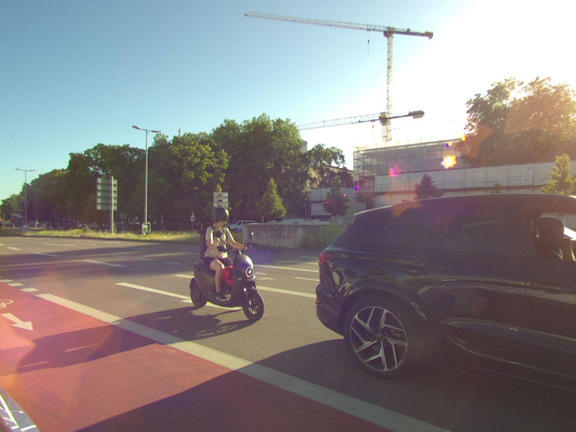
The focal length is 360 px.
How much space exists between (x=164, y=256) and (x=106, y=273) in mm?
4904

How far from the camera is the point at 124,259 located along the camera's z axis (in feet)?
47.2

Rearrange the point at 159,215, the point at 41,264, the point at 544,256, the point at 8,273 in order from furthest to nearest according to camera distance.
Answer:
the point at 159,215 > the point at 41,264 > the point at 8,273 > the point at 544,256

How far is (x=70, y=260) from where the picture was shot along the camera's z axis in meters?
14.5

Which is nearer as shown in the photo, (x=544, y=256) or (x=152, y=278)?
(x=544, y=256)

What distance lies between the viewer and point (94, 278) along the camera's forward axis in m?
9.67

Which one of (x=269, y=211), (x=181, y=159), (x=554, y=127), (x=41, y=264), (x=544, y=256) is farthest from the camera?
(x=181, y=159)

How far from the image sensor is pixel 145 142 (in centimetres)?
2892

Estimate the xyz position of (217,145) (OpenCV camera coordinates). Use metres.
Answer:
(-13.81, -13.39, 70.84)

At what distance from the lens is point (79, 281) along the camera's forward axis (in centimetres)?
919

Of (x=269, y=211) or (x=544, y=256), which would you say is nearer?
(x=544, y=256)

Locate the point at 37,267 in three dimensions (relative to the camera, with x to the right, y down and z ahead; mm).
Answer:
(-8433, 1684, 12272)

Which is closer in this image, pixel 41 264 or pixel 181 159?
pixel 41 264

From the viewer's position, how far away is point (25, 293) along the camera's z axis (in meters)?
7.78

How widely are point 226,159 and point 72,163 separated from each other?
36.8 metres

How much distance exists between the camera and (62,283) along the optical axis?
8.81 meters

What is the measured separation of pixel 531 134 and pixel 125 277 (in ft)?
177

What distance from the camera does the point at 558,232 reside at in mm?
3225

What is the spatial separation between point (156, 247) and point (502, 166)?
135 feet

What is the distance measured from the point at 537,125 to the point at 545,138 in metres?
3.86

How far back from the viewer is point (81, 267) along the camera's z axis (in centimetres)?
1212

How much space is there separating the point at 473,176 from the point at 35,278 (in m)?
47.5

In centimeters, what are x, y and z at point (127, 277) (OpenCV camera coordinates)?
(-429, 159, 973)
